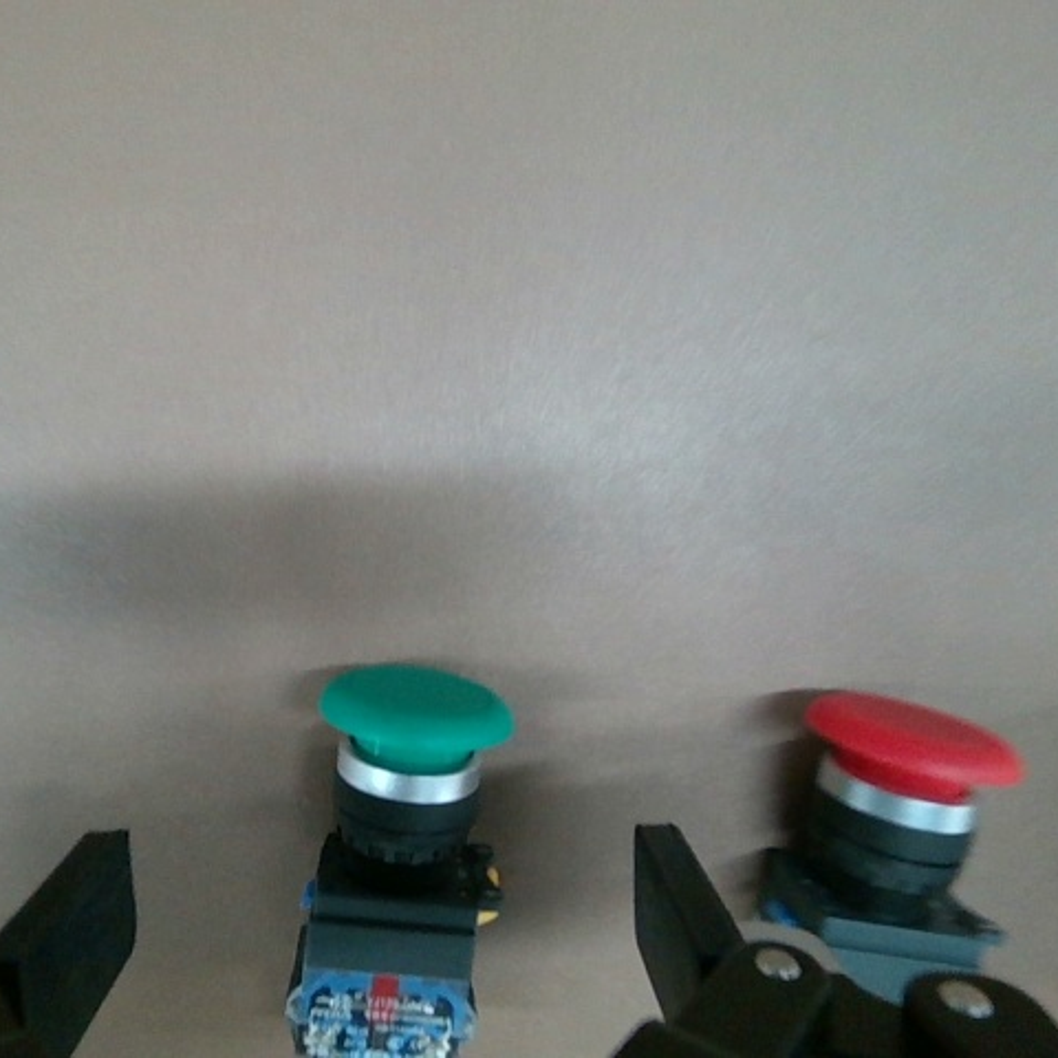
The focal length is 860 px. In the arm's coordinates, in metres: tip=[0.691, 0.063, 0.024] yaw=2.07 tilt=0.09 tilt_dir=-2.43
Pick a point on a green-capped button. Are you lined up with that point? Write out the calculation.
Green-capped button: pixel (415, 710)
Going straight down, the gripper lands at: (383, 842)
Error right in the picture ≈ 0.006 m
Error up in the picture ≈ 0.025 m
Picture right, in the arm's axes = (cos(yaw), sin(yaw)) = (cos(2.07), sin(2.07)) = (-0.479, 0.878)
Picture up, in the arm's axes = (-sin(yaw), cos(yaw)) = (-0.878, -0.479)
Move = error right * picture right + error up * picture up = 0.006 * (-0.479, 0.878) + 0.025 * (-0.878, -0.479) = (-0.025, -0.007) m
Goal = tip + move = (0.691, 0.063) + (-0.025, -0.007) = (0.666, 0.056) m
Length of the move = sqrt((-0.025)^2 + (-0.007)^2) = 0.026 m
Lined up (within 0.02 m)? 0.026 >= 0.02, so no
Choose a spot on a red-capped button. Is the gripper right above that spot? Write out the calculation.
Red-capped button: pixel (909, 750)
Going straight down, the gripper lands at: (383, 842)
Error right in the picture ≈ 0.100 m
Error up in the picture ≈ 0.017 m
Picture right, in the arm's axes = (cos(yaw), sin(yaw)) = (cos(2.07), sin(2.07)) = (-0.479, 0.878)
Picture up, in the arm's axes = (-sin(yaw), cos(yaw)) = (-0.878, -0.479)
Move = error right * picture right + error up * picture up = 0.100 * (-0.479, 0.878) + 0.017 * (-0.878, -0.479) = (-0.063, 0.080) m
Goal = tip + move = (0.691, 0.063) + (-0.063, 0.080) = (0.628, 0.143) m
Length of the move = sqrt((-0.063)^2 + 0.080^2) = 0.102 m
Lined up (within 0.02 m)? 0.102 >= 0.02, so no
